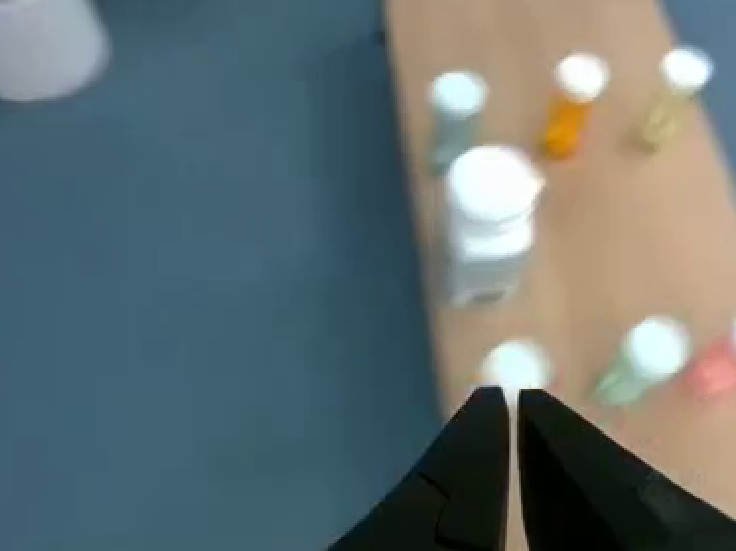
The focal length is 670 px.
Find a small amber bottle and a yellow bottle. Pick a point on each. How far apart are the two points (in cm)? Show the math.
Small amber bottle: pixel (580, 69), depth ~ 35.7 cm
Yellow bottle: pixel (684, 63), depth ~ 36.2 cm
Difference in the image plane ~ 5.8 cm
Depth difference = 36.2 - 35.7 = 0.5 cm
Total distance = sqrt(difference in the image plane**2 + depth difference**2) = sqrt(5.8**2 + 0.5**2) = 5.8 cm
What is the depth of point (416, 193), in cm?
38.6
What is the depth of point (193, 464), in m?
0.351
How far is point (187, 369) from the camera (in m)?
0.373
